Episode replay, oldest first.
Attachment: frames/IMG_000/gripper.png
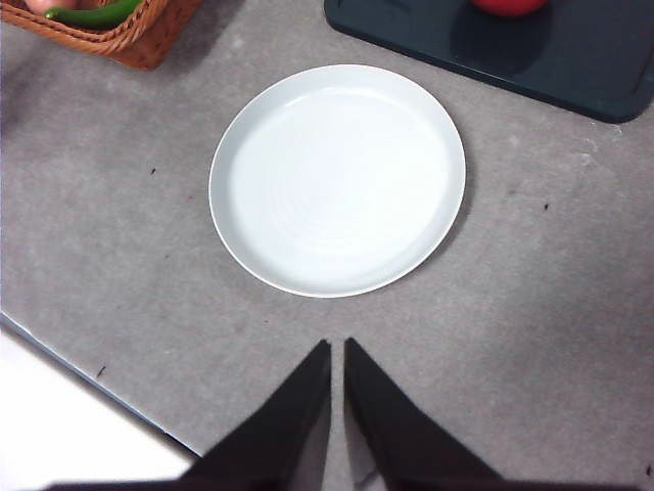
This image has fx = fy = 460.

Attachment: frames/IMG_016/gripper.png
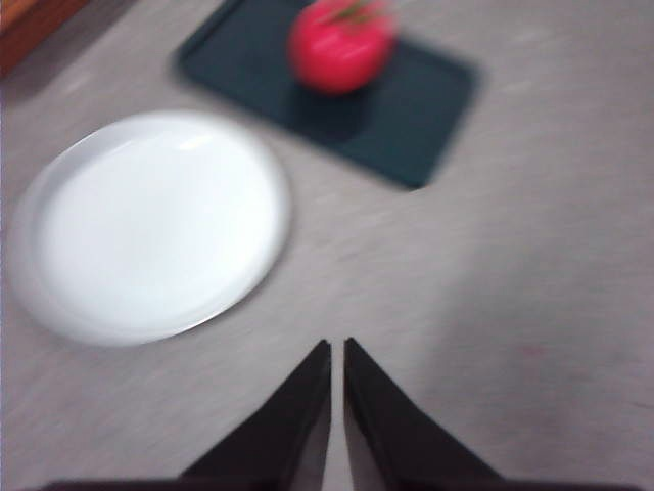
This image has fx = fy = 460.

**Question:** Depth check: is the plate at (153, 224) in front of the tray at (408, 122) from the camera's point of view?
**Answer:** yes

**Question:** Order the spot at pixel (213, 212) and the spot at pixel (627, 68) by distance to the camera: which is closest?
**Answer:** the spot at pixel (213, 212)

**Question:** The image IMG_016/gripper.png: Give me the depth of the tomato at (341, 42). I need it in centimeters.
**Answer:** 38.2 centimetres

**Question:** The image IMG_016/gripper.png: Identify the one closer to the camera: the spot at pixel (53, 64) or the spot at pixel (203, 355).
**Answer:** the spot at pixel (203, 355)

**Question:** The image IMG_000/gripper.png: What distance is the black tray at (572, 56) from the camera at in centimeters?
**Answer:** 34.9 centimetres

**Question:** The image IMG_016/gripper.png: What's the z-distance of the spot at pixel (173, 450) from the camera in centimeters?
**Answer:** 29.4 centimetres

